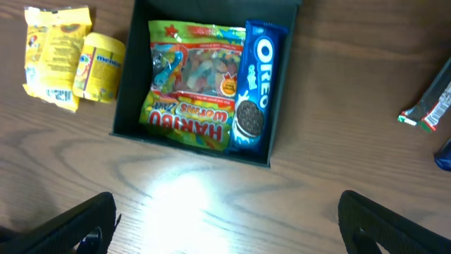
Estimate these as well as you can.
1. Would it be wrong to deny that the blue packet at (265, 34) is to the right of the dark snack packet at (423, 116), from the camera's perspective?
no
2. If a tracker's offset is estimated x minus true x (rightward positive), and it put the estimate on the dark snack packet at (423, 116) when the truth was the blue packet at (265, 34), is the offset negative or positive?
positive
